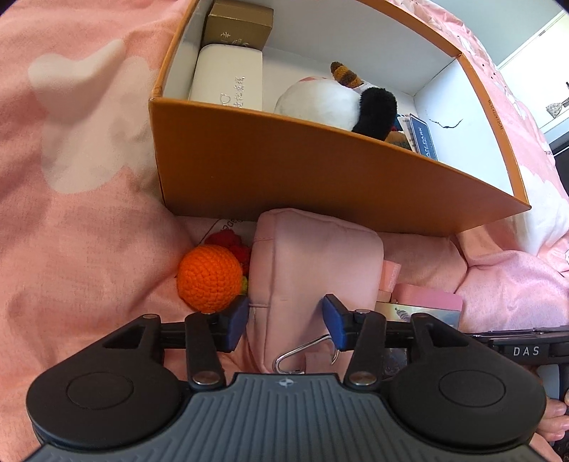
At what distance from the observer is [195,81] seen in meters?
0.180

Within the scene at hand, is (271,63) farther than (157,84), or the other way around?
(271,63)

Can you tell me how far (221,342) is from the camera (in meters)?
0.099

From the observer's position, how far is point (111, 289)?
4.36 inches

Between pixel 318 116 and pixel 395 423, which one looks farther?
pixel 318 116

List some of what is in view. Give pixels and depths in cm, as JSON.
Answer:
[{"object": "pink pouch", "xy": [312, 255], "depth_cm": 15.5}, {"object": "orange box", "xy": [320, 159], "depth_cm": 11.4}, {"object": "gold carton", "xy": [240, 21], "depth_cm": 17.3}, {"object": "plush toy", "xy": [330, 100], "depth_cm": 14.7}, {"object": "white case", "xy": [227, 78], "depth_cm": 18.5}, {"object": "crocheted orange ball", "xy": [209, 279], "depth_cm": 14.0}]

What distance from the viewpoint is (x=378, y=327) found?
0.292ft

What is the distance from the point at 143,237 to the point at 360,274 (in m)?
0.133

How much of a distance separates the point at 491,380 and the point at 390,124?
0.496 ft

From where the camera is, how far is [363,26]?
21.5 centimetres

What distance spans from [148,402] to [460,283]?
0.292m

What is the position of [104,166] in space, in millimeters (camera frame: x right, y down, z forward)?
(-103, -41, 122)

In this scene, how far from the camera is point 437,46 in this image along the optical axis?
22.1 centimetres

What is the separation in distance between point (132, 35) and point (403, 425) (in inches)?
9.67

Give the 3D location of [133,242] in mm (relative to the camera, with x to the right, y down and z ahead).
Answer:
(-83, 3, 129)

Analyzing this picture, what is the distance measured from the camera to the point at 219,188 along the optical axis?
0.139 m

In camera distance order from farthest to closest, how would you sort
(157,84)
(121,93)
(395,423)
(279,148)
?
(121,93)
(279,148)
(157,84)
(395,423)

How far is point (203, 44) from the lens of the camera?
192 millimetres
